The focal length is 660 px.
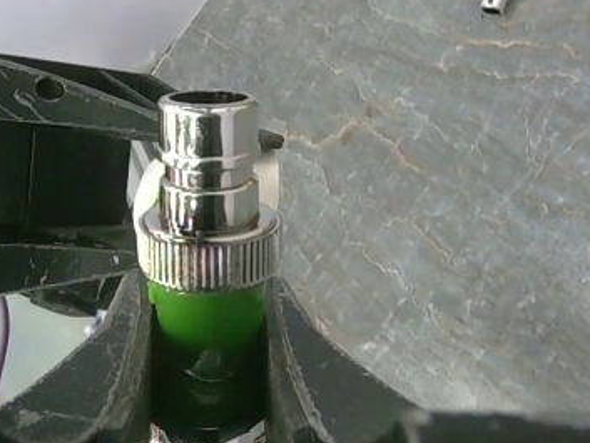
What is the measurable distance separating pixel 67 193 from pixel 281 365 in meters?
0.18

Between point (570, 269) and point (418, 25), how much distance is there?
0.692ft

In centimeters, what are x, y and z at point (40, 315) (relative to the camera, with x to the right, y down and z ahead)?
(-28.1, 10.4, 70.2)

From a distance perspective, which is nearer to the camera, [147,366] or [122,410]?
[122,410]

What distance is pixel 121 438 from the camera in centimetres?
7.3

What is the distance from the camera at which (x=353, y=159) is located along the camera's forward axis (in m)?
0.48

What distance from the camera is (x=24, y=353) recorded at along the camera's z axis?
0.70m

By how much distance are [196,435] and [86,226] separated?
158mm

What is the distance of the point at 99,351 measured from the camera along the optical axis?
0.316 feet

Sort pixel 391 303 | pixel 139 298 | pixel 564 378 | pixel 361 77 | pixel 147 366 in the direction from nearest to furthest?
pixel 147 366 < pixel 139 298 < pixel 564 378 < pixel 391 303 < pixel 361 77

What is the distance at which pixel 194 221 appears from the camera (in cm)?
11.5

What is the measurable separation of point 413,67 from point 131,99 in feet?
0.93

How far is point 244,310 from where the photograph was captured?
0.387 ft

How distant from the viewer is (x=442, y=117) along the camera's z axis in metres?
0.44

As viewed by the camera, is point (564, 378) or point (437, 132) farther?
point (437, 132)

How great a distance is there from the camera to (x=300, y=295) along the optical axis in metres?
0.47

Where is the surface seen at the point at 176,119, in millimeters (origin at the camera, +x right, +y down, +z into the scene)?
(-21, -18, 112)

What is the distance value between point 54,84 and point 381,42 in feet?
1.09

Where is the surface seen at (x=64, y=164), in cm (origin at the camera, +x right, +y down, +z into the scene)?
(-8.9, -2.2, 24.4)

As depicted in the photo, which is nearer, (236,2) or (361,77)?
(361,77)

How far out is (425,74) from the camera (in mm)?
462

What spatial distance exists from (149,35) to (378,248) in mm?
450

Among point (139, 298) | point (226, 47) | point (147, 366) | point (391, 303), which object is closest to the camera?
point (147, 366)
